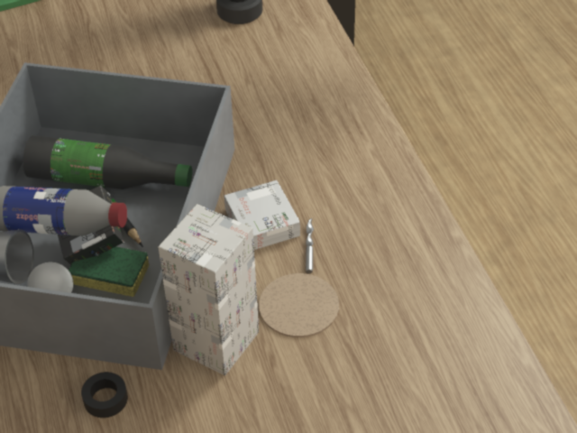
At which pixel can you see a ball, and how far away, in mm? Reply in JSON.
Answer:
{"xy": [50, 278], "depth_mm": 1435}

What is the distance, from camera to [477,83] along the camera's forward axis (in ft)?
10.385

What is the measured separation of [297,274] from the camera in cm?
150.1

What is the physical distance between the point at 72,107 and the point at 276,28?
0.386 meters

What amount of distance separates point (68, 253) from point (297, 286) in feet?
0.978

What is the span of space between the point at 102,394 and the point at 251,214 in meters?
0.323

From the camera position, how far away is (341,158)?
1657 mm

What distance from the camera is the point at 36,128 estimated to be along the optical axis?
169.4 centimetres

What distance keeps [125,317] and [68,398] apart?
129 millimetres

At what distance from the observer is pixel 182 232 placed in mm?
1299

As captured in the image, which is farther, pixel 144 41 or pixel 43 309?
pixel 144 41

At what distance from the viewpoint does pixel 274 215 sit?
1541 mm

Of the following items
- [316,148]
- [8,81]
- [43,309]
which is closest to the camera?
[43,309]

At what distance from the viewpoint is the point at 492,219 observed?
281.0 centimetres

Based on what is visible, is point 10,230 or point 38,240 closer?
point 10,230

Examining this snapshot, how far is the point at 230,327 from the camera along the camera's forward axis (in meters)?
1.353

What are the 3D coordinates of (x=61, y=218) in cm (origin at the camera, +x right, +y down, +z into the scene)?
(-27.9, 0.3, 141.2)

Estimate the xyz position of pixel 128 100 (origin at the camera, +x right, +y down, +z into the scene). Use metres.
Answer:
(-0.228, -0.165, 1.638)

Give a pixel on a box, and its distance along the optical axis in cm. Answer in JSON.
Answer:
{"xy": [264, 213], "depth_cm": 154.4}
